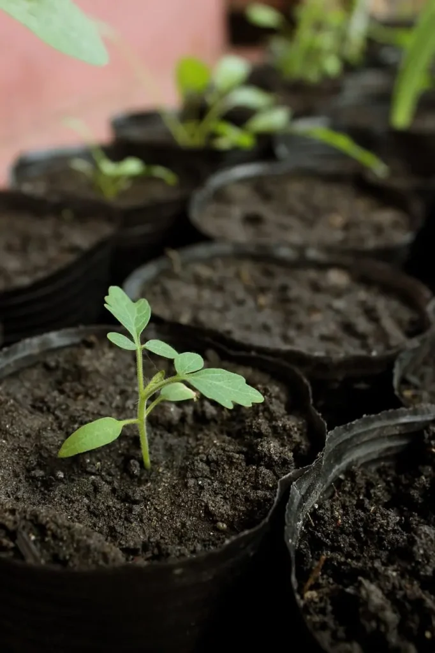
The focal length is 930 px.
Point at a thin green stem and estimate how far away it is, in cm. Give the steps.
Position in the image: (142, 409)
Edge pixels: (138, 342), (146, 469)
Size in the image = sqrt((146 - 138)^2 + (469 - 342)^2) = 127 px
Actual size: about 3.8 cm
Depth = focal length * actual size / size in the image = 930 * 3.8 / 127 = 27.8 cm
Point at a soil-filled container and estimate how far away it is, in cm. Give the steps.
Position in the image: (289, 305)
Edge pixels: (127, 279), (427, 326)
Size in the image = sqrt((427 - 127)^2 + (326 - 279)^2) = 304 px
Actual size: about 12.4 cm
Depth = focal length * actual size / size in the image = 930 * 12.4 / 304 = 37.9 cm
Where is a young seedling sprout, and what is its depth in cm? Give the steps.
Position in the image: (158, 384)
Edge pixels: (60, 449), (238, 374)
Size in the image = sqrt((238 - 60)^2 + (449 - 374)^2) = 193 px
Actual size: about 5.7 cm
Depth = focal length * actual size / size in the image = 930 * 5.7 / 193 = 27.5 cm
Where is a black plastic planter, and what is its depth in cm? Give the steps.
Position in the image: (296, 261)
Edge pixels: (134, 271), (427, 326)
Size in the image = sqrt((427 - 134)^2 + (326 - 271)^2) = 298 px
Actual size: about 12.3 cm
Depth = focal length * actual size / size in the image = 930 * 12.3 / 298 = 38.4 cm
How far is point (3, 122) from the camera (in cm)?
47.0
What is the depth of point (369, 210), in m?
0.466
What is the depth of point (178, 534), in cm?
27.5
